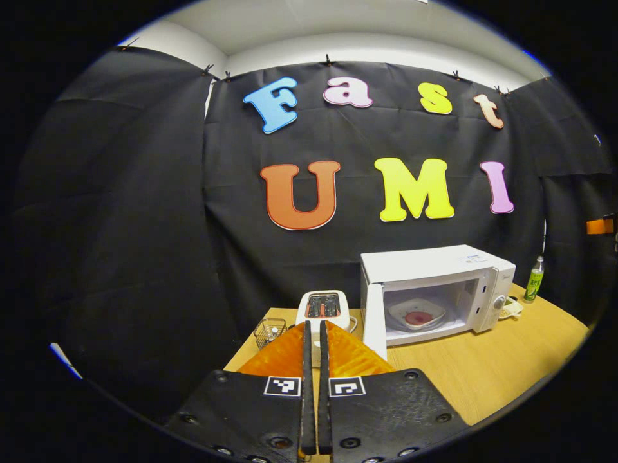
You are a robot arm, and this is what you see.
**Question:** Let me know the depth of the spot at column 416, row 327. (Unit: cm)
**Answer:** 43.1

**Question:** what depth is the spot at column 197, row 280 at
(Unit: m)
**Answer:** 0.671

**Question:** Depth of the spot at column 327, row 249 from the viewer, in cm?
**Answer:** 74.2

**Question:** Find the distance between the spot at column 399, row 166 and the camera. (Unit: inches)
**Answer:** 28.1

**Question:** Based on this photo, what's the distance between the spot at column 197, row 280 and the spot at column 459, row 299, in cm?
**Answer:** 87.6

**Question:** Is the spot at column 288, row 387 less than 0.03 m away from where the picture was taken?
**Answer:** No

